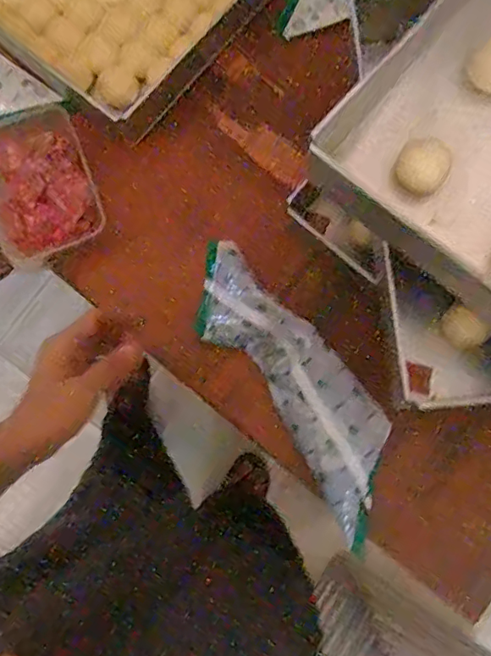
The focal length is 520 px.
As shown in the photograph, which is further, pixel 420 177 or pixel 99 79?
pixel 99 79

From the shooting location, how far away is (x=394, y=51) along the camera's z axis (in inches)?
16.98

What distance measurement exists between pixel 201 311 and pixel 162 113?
0.236 meters

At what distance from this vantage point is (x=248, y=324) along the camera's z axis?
54.2cm

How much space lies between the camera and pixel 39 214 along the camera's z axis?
1.952 ft

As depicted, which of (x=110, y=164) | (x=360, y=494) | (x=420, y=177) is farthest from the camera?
(x=110, y=164)

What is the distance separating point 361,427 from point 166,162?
1.242 ft

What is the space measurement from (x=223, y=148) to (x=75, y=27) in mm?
231

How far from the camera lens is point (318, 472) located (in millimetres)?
534

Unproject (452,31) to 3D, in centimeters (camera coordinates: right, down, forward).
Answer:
(19.5, -27.9, 49.1)

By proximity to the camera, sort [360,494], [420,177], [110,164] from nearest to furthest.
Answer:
[420,177]
[360,494]
[110,164]

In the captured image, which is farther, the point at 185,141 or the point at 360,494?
the point at 185,141

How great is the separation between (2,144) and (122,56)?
178mm

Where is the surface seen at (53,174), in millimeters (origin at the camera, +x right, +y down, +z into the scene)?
(-224, -179, 608)

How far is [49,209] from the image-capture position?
598 mm

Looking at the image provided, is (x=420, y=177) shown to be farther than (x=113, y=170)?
No

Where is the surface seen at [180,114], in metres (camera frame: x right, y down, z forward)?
(-0.076, -0.250, 0.611)

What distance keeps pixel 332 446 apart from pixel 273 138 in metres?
0.377

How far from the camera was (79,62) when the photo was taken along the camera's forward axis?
0.631 metres

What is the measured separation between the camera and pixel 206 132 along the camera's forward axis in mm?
626

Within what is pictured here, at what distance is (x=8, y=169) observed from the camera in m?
0.605

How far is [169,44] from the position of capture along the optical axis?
2.094ft

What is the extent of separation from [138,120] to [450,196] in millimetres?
350
